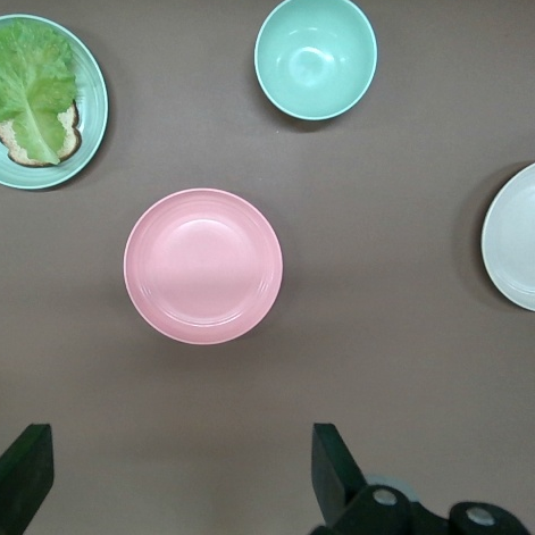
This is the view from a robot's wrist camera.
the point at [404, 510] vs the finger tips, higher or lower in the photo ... lower
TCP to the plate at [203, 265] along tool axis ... 412 mm
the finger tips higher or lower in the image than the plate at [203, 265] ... lower
